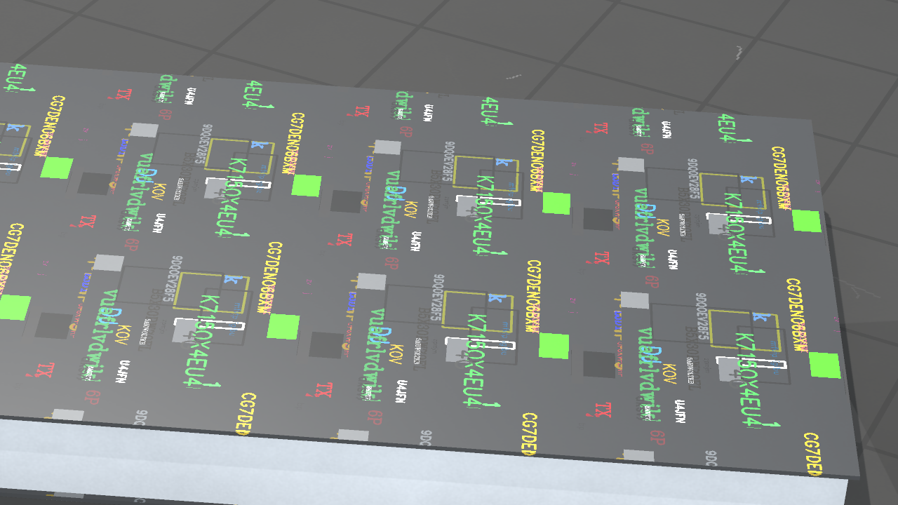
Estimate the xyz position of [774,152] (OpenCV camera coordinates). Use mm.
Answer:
(78, -24, 661)

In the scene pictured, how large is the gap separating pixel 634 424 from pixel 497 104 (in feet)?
0.432

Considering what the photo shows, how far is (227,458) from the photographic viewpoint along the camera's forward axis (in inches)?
22.09

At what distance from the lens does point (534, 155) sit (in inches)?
25.73

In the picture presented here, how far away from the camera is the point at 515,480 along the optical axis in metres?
0.561

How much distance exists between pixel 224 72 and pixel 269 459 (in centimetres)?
18.4

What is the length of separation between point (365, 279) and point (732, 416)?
3.51 inches

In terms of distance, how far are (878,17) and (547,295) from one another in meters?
0.205

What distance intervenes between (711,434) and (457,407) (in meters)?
0.052

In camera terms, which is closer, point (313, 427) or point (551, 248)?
point (313, 427)

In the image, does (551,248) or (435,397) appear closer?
(435,397)

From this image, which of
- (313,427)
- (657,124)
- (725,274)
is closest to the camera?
(313,427)

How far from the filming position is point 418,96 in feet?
2.211

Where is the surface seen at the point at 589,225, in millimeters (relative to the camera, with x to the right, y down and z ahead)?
(32, -6, 629)

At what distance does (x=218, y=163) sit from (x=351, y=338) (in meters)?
0.077

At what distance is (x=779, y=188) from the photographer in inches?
25.48

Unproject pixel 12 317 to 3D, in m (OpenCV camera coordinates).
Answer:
(-0.093, 0.014, 0.585)

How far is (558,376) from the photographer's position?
578 millimetres

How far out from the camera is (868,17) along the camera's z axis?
76.7cm

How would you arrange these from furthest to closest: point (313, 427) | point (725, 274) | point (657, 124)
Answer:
point (657, 124), point (725, 274), point (313, 427)

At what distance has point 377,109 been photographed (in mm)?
668

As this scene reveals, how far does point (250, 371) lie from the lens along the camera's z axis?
0.573 meters
